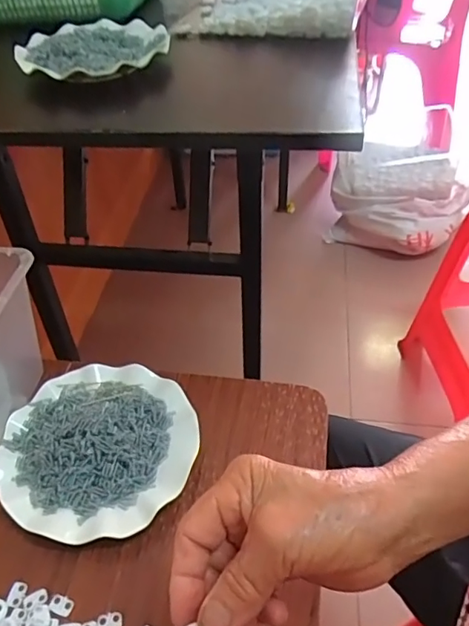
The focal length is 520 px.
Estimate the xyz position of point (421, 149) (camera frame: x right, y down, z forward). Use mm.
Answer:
(580, -506, 1681)

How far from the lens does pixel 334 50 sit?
68.6cm

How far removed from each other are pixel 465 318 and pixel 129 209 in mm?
1017

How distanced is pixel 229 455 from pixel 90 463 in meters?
0.131

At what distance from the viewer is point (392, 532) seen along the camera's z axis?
23.5 cm

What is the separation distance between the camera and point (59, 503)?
44.4 centimetres

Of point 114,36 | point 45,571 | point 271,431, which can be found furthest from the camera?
point 114,36

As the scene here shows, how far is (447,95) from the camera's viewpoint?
7.601 feet

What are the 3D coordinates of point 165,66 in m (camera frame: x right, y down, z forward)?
(-0.089, -0.314, 0.681)

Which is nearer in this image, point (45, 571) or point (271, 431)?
point (45, 571)

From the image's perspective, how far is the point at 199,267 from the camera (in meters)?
0.781

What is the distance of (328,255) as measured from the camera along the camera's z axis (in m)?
1.920

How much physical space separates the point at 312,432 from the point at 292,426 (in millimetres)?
21

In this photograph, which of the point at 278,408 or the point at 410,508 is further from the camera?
the point at 278,408

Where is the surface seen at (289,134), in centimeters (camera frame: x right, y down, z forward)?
(5.1, -16.8, 50.4)

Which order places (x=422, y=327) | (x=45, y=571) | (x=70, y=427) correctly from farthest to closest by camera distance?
1. (x=422, y=327)
2. (x=70, y=427)
3. (x=45, y=571)

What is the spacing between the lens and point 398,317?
61.46 inches

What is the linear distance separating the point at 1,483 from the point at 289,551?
32.8 centimetres

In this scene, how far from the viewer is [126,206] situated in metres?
1.636

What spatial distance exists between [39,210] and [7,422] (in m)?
0.755

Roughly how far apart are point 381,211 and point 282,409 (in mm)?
1119

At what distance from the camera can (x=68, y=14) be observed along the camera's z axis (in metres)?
0.809

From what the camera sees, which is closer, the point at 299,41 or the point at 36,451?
the point at 36,451
